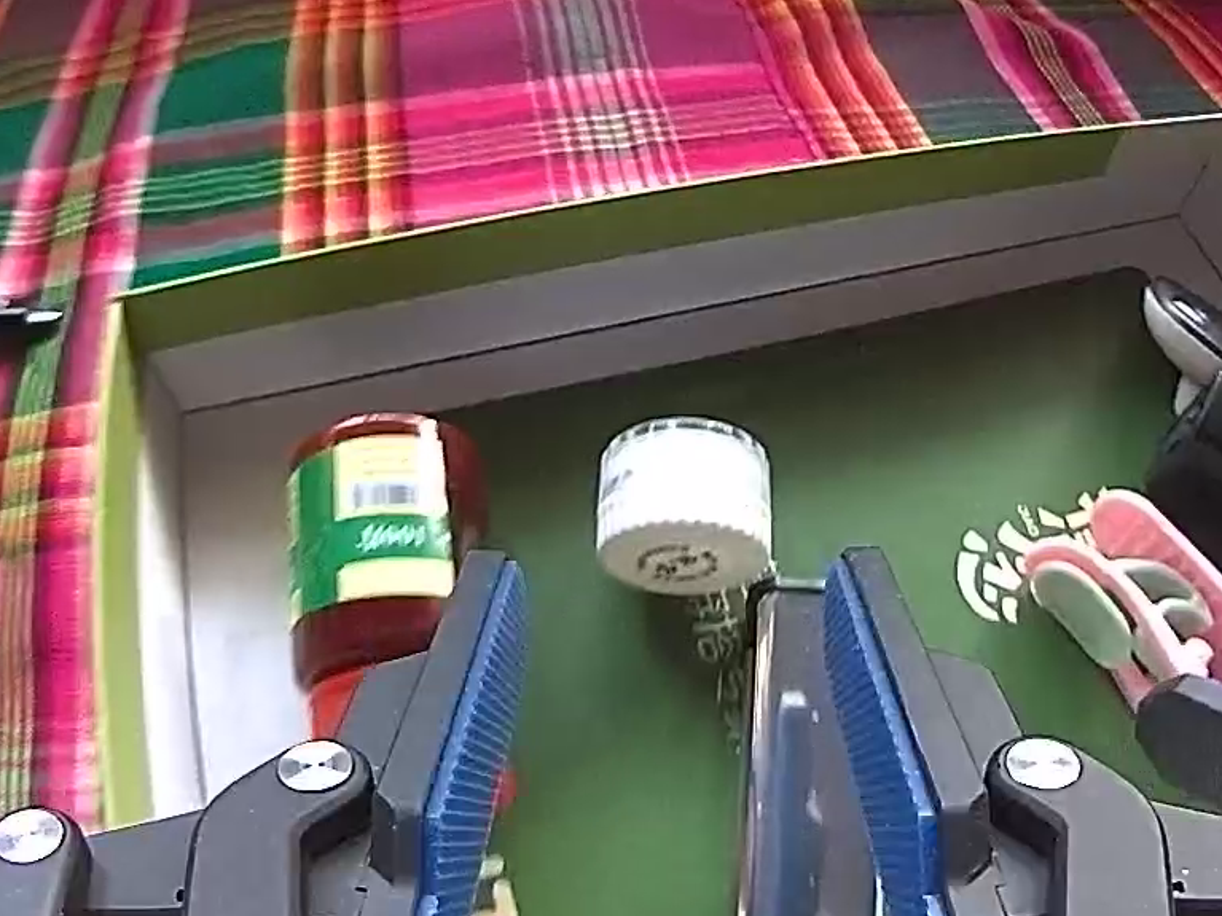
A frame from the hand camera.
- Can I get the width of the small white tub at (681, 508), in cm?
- 2.7 centimetres.
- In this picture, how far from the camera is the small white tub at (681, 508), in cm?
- 14.1 centimetres.
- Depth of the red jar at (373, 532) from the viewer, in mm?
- 130 millimetres.
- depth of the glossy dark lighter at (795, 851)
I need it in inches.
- 4.9 inches.
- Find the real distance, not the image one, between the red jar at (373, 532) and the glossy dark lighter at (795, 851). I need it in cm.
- 7.5 centimetres.
